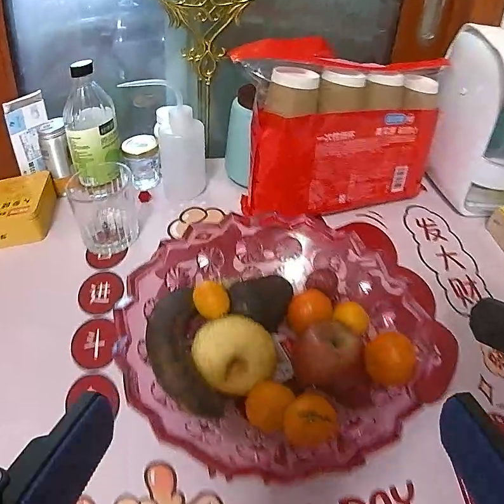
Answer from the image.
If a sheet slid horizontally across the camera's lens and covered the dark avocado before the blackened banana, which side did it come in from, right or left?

right

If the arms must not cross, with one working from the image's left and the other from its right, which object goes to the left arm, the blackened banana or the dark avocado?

the blackened banana

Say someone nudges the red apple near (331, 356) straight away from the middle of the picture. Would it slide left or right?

right

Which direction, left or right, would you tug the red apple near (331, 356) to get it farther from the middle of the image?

right

